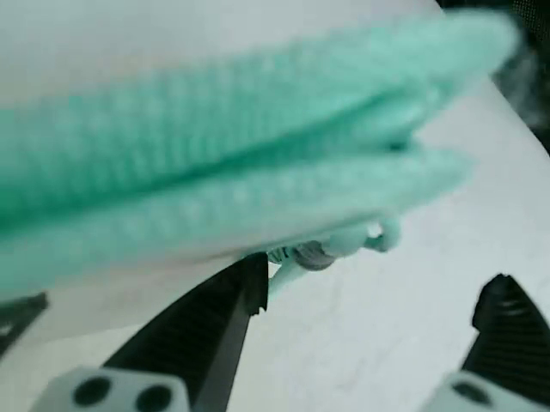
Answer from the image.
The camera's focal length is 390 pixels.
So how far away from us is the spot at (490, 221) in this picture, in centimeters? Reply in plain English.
Along the camera's viewing axis, the spot at (490, 221) is 31 centimeters out.
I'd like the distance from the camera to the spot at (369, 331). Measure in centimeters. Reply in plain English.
The spot at (369, 331) lies at roughly 25 centimeters from the camera.
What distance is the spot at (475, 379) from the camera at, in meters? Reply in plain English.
The distance between the lens and the spot at (475, 379) is 0.07 meters.
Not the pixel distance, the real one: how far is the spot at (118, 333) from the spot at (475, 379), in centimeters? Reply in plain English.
The real-world distance between the spot at (118, 333) and the spot at (475, 379) is approximately 18 centimeters.
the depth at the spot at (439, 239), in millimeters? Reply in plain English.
The camera sees the spot at (439, 239) at a depth of 288 millimeters.
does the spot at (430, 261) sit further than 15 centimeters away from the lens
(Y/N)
Y.
